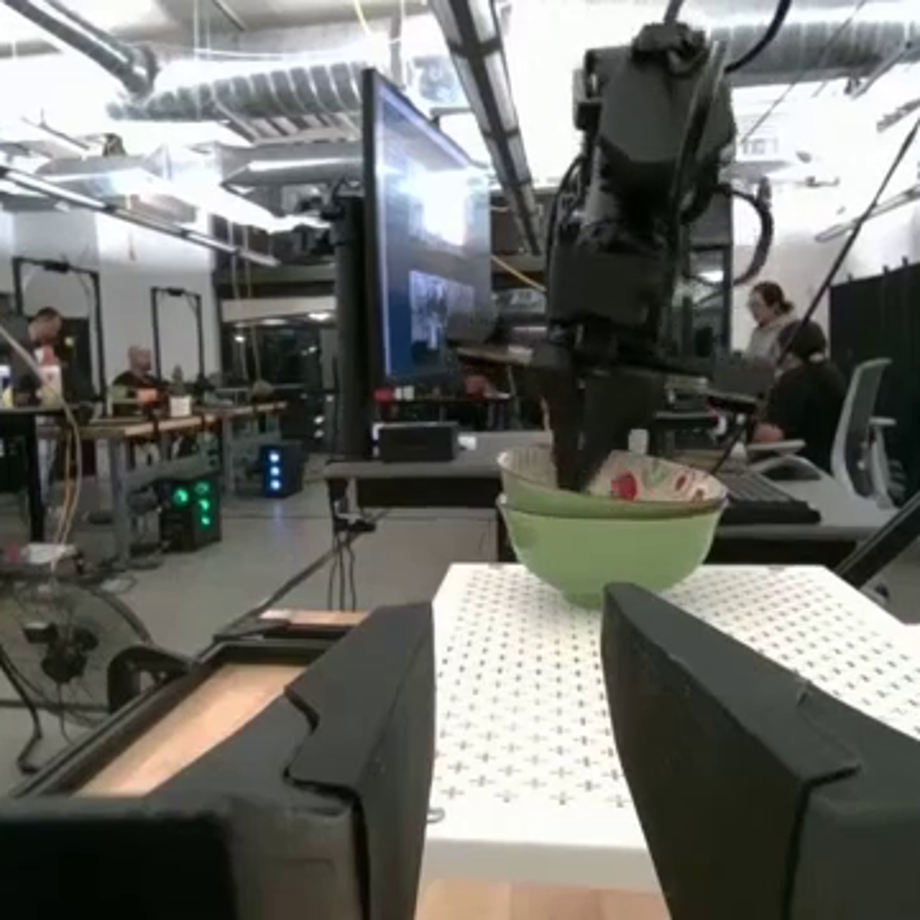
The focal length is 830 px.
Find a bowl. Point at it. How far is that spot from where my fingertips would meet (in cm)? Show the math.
Where the fingertips would meet: at (509, 613), depth ≈ 11.0 cm
Bowl: at (583, 553), depth ≈ 39.3 cm
Ahead = object depth - fingertip depth = 39.3 - 11.0 = 28.3 cm
Right of the fingertips ≈ 6.2 cm
Down from the fingertips ≈ 2.1 cm
Distance = √(ahead² + right² + down²) = √(28.3² + 6.2² + 2.1²) = 29.0 cm
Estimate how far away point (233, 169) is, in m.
5.459
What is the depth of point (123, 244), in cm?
591.5
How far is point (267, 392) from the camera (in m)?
6.271
